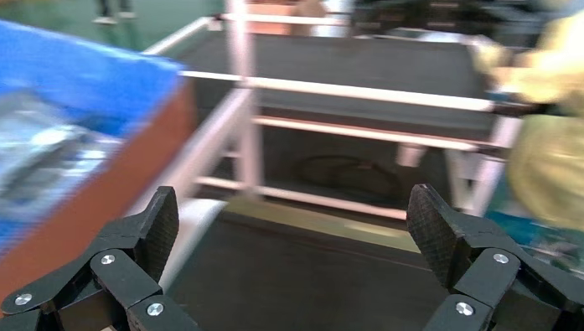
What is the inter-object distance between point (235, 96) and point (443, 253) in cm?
47.1

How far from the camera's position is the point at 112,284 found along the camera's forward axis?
91 millimetres

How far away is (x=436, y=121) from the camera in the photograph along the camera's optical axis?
965 mm

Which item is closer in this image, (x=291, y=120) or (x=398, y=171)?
(x=291, y=120)

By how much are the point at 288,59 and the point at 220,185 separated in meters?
0.507

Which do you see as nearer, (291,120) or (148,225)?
(148,225)

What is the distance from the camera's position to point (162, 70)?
378 millimetres

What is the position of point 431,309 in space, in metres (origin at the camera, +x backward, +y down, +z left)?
(-0.491, 0.194, -0.187)

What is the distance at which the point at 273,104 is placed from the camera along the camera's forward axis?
1033mm

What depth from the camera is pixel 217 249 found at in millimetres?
563

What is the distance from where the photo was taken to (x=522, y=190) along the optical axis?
1350 millimetres

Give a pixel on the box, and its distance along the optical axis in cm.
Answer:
[42,249], 21.7 cm

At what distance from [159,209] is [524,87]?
111.7 centimetres

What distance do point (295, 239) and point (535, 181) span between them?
3.546ft

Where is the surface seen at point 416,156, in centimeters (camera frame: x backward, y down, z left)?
(-146.4, -3.5, -48.5)

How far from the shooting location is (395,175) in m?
1.412

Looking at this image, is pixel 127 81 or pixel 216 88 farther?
pixel 216 88

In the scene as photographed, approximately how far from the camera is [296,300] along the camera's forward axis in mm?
497
